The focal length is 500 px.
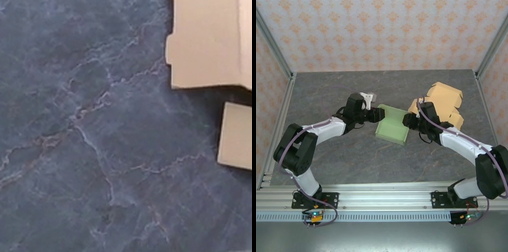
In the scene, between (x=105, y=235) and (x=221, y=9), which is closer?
(x=105, y=235)

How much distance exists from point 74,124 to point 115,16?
7.3 cm

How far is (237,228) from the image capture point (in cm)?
26.3

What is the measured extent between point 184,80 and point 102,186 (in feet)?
0.26

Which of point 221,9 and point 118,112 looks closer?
point 118,112

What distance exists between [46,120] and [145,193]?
2.27 inches

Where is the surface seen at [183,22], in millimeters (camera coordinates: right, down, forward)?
(33, -59, 288)

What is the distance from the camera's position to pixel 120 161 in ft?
0.79

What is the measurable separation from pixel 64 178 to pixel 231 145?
101 mm

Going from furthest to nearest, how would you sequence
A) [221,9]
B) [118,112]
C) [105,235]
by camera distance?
[221,9], [118,112], [105,235]

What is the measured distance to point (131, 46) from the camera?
0.27 meters

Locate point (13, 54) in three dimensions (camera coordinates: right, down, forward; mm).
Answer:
(-50, -32, 232)

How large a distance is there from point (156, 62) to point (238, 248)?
10.9 cm

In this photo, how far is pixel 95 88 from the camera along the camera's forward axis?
24.9cm

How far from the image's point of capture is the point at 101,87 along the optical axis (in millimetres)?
251

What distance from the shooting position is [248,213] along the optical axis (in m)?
0.27

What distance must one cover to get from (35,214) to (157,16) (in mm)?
141

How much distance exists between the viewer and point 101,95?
0.25m

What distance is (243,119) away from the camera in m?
0.28

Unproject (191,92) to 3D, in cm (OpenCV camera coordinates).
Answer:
(3.7, -1.9, 28.3)

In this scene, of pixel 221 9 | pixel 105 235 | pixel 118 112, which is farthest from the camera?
pixel 221 9

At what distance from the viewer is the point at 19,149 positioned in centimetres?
21.6
